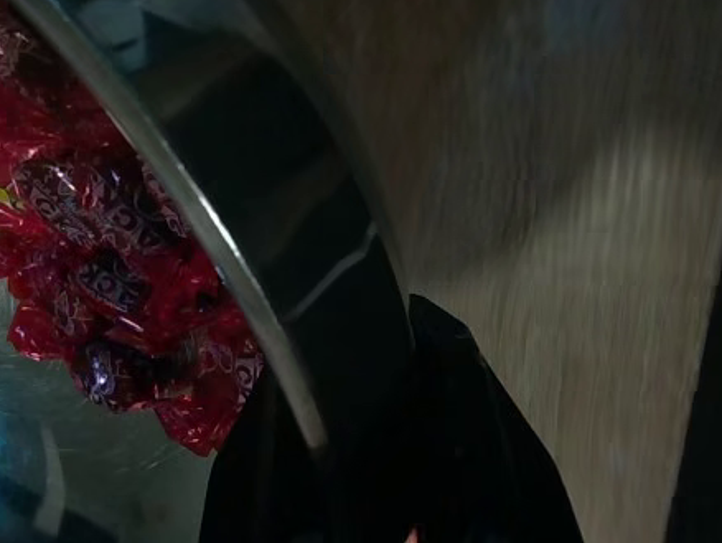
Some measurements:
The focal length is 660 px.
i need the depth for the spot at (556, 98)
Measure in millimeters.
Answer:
156 mm
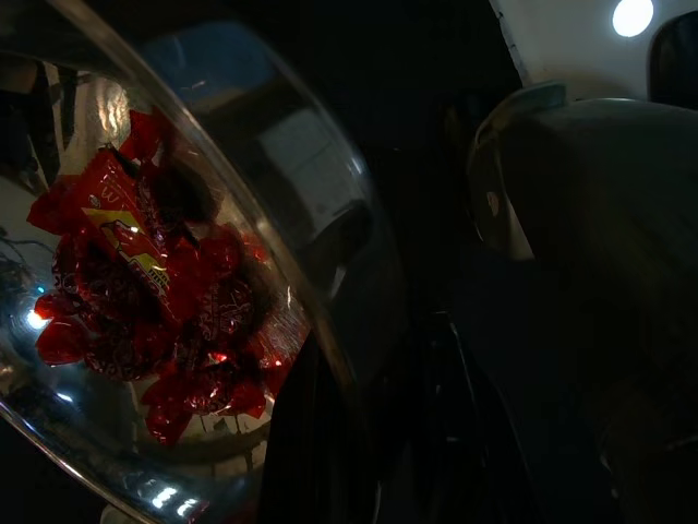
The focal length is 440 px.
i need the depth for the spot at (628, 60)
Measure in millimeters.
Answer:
540 mm
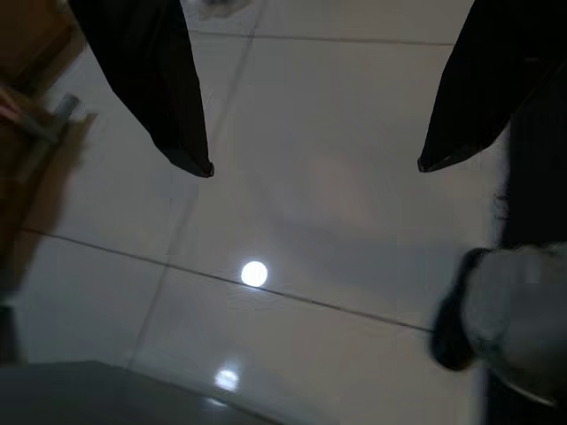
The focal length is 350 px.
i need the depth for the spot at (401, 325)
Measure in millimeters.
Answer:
563 mm
